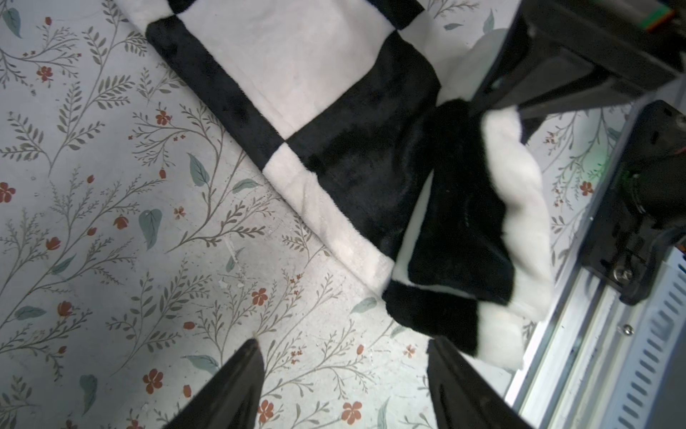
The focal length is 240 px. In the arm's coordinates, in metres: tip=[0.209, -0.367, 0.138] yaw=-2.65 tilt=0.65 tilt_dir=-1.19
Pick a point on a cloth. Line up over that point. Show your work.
Cloth: at (411, 182)
Spot straight below the gripper: (331, 298)
Offset right in the image: about 0.074 m
Offset up in the image: about 0.099 m
Image right, in the arm's axes = (cos(yaw), sin(yaw)) = (cos(-2.65), sin(-2.65)) = (-0.882, -0.472)
Image up, in the arm's axes = (-sin(yaw), cos(yaw)) = (0.472, -0.882)
Move = offset right * image right + offset up * image up = 0.074 * (-0.882, -0.472) + 0.099 * (0.472, -0.882) = (-0.019, -0.122) m
New position = tip + move = (0.209, -0.367) + (-0.019, -0.122) = (0.190, -0.489) m
Length of the move = sqrt((-0.019)^2 + (-0.122)^2) = 0.123 m
Lined up before the move (within 0.02 m)? 0.123 >= 0.02, so no
